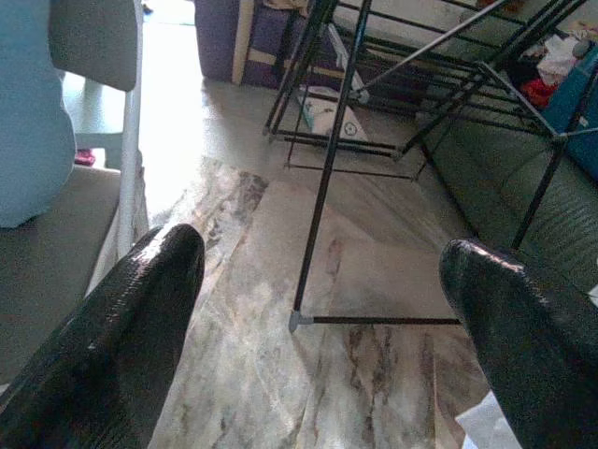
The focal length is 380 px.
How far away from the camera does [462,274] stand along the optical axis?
0.306 feet

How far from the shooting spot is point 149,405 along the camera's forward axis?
0.073m

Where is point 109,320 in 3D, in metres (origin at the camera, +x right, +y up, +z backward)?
(-0.031, -0.015, -0.061)

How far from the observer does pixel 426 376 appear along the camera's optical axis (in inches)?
37.35

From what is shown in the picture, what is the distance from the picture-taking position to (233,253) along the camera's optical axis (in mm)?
1048

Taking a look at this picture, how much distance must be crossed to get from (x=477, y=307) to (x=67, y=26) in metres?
0.545

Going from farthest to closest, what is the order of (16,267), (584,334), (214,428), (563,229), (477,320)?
(563,229) > (214,428) > (16,267) > (477,320) > (584,334)

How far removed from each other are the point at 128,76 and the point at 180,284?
1.575ft

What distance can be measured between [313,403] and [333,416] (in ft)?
0.162

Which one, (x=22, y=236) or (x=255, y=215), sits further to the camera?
(x=255, y=215)

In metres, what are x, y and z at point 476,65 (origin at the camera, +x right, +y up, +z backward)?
(0.522, 0.475, -1.134)

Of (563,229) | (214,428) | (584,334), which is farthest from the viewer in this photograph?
(563,229)

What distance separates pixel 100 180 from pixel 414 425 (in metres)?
0.814

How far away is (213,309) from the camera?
0.918 metres

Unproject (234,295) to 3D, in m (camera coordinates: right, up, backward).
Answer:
(-0.169, -0.178, -0.959)

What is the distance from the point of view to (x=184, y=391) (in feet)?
2.552

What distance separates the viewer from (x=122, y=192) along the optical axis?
0.528 metres

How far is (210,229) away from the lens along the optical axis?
3.554 ft

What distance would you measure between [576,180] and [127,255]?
1.202 m

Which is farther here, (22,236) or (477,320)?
(22,236)

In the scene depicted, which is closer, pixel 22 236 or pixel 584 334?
pixel 584 334

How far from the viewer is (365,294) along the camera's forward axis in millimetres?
1073

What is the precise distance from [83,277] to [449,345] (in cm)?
91.1
